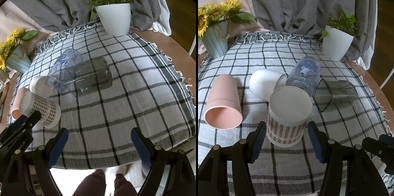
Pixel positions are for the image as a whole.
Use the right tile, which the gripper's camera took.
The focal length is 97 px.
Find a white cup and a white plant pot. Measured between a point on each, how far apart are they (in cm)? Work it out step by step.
White cup: at (264, 84), depth ≈ 17.0 cm
White plant pot: at (336, 42), depth ≈ 31.8 cm
Difference across the image ≈ 32.3 cm
Depth difference = 31.8 - 17.0 = 14.8 cm
Distance = √(difference across the image² + depth difference²) = √(32.3² + 14.8²) = 35.5 cm
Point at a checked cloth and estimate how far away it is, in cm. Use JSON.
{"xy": [343, 120], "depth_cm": 20.2}
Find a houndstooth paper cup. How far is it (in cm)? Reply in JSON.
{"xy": [286, 127], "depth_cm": 10.1}
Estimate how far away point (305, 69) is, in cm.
19.6
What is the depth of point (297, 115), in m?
0.099
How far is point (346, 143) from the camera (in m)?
0.168
